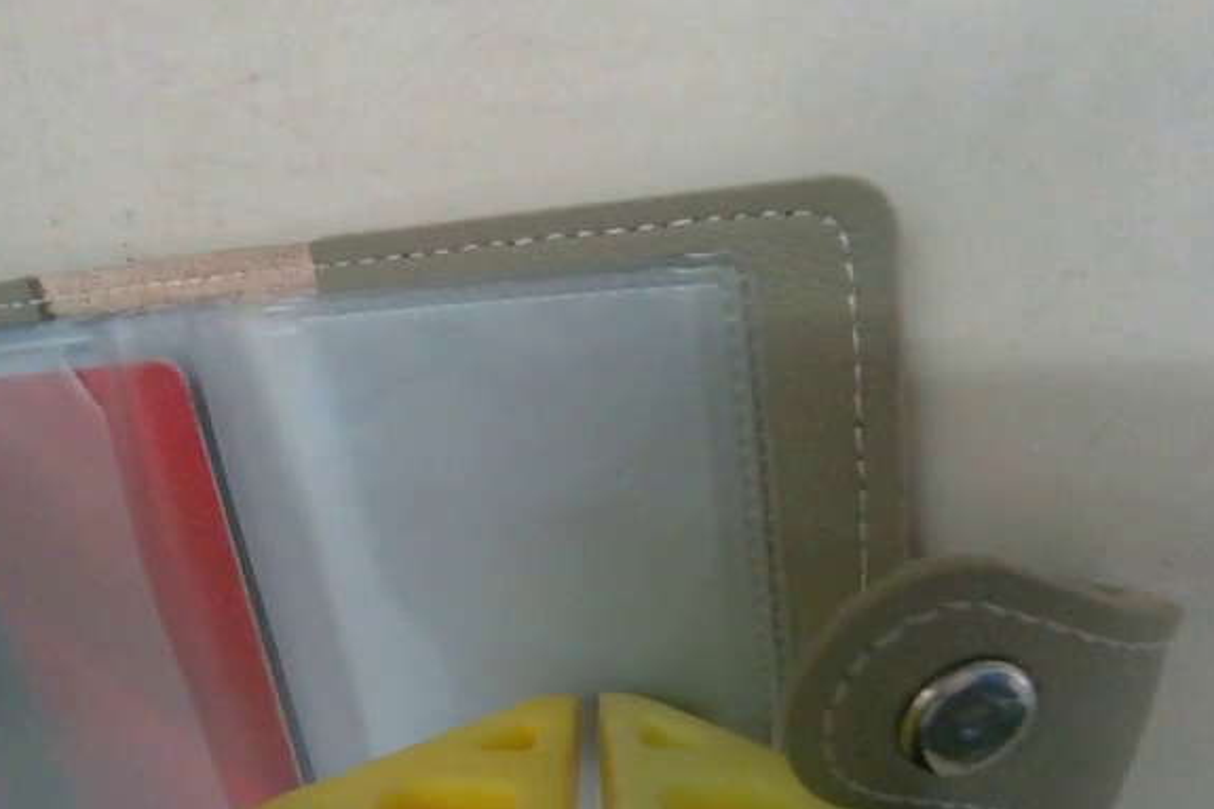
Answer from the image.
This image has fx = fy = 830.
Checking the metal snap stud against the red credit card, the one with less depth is the metal snap stud.
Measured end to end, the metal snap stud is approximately 0.011m.
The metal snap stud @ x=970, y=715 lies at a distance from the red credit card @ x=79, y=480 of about 0.103m.
